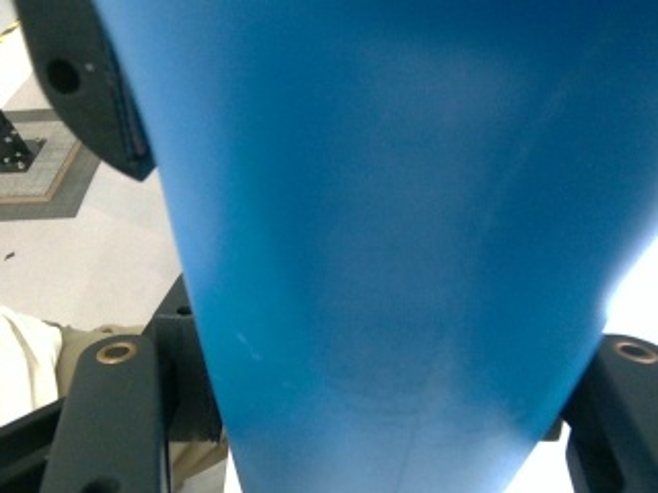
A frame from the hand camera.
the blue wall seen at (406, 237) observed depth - 0.044 m
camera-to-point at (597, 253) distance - 0.048 m
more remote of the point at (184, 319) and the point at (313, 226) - The point at (184, 319)
